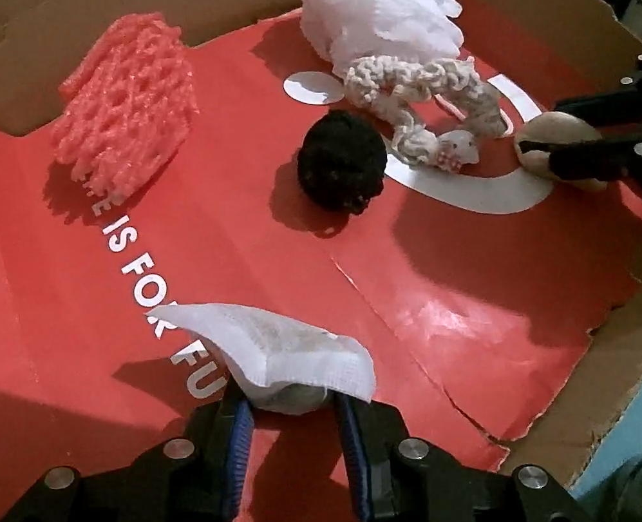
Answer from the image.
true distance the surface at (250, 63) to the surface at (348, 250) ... 127 mm.
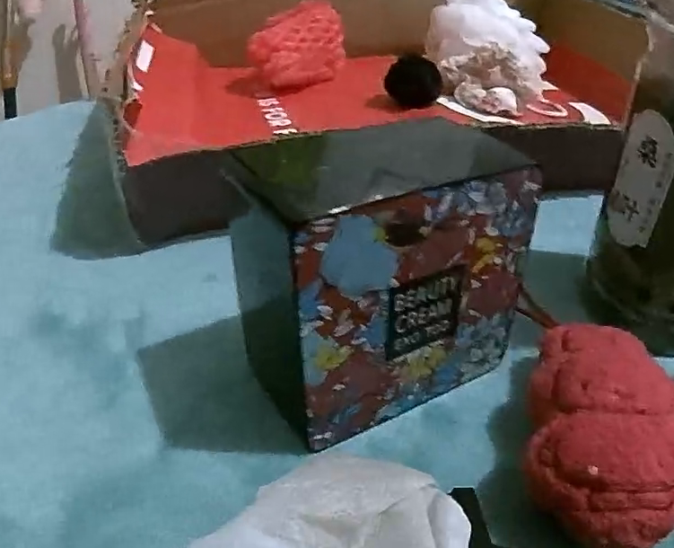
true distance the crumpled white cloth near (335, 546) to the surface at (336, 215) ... 60 mm.
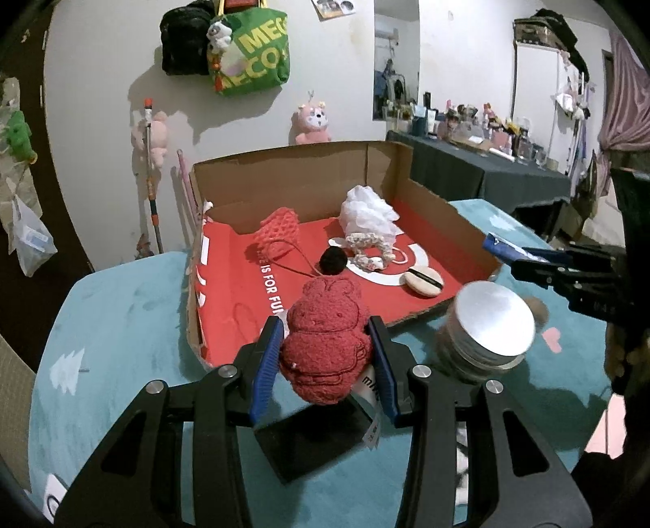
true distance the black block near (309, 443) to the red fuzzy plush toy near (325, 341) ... 76 mm.
